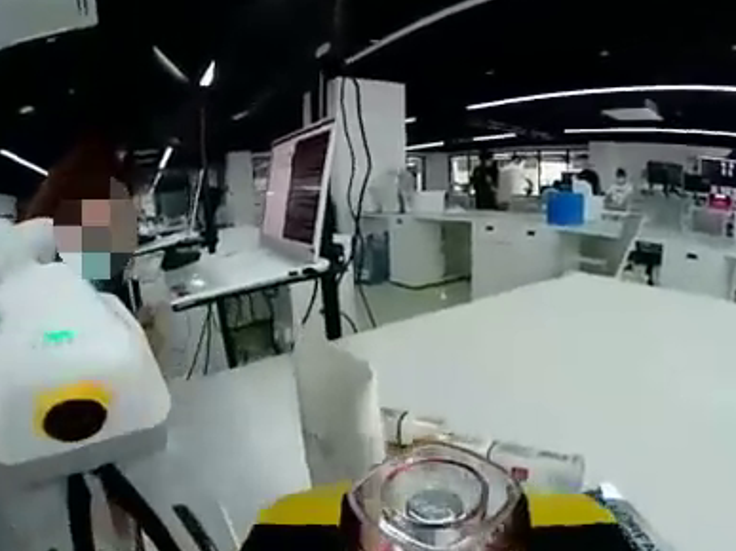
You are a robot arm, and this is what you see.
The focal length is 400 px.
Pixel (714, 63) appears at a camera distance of 248.5 cm.
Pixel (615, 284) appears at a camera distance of 92.9 cm.
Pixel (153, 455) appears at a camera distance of 13.1 cm.
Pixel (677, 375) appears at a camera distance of 41.2 cm.
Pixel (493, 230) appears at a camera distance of 292.3 cm.
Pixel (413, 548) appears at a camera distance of 7.4 cm.
